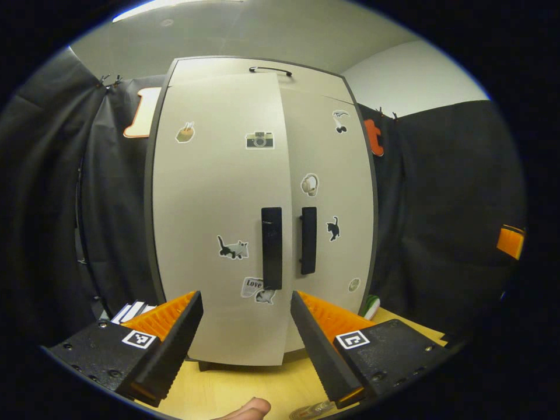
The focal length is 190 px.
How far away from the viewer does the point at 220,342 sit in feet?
1.041

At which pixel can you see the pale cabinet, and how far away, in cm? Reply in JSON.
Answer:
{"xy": [226, 192], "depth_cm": 31.4}

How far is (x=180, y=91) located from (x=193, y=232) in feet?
1.167

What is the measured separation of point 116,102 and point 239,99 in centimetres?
70.4

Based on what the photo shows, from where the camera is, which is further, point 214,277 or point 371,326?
point 214,277

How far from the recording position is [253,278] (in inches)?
12.84

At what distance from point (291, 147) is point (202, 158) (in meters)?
0.191

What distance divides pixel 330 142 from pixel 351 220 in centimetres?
21.8

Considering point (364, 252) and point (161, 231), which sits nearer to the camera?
point (161, 231)

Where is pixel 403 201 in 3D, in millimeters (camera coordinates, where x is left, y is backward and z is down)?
(-825, -1042, -65)

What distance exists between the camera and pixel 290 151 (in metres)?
0.384

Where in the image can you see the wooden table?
(237,391)

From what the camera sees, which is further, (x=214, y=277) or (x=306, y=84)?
(x=306, y=84)

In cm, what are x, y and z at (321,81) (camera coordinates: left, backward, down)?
(-14.4, -42.2, -42.6)

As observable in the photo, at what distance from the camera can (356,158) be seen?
1.447 ft

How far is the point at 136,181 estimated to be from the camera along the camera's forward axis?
1.746 feet

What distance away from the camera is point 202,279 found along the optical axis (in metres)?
0.313

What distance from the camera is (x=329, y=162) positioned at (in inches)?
16.39

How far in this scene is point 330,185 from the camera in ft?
1.365
